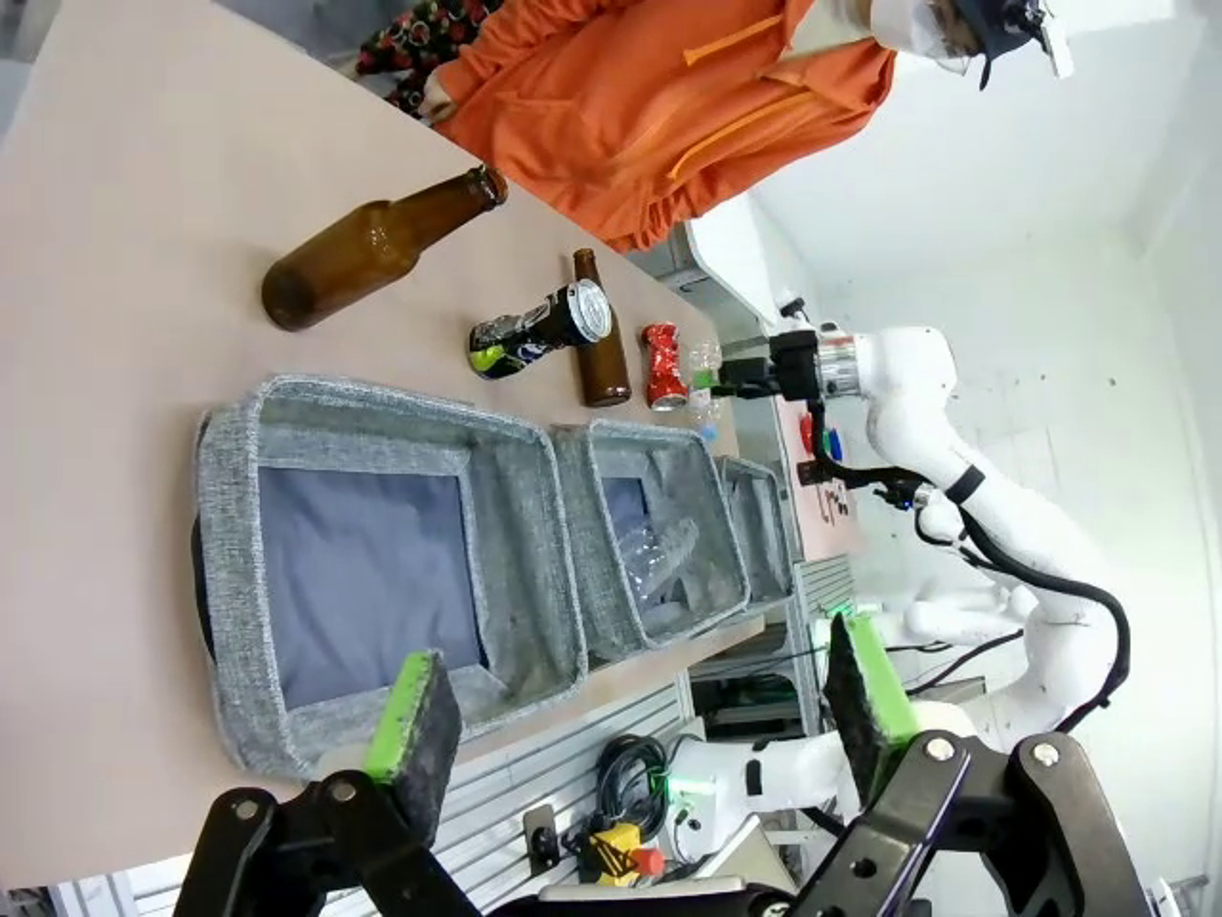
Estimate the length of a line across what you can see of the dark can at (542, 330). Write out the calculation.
Real size ≈ 13.8 cm
Endpoints: (470, 363), (606, 302)
Apparent size = √((606 − 470)² + (363 − 302)²) = 149 px
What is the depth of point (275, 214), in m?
0.45
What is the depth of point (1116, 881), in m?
0.06
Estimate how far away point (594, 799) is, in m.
0.88
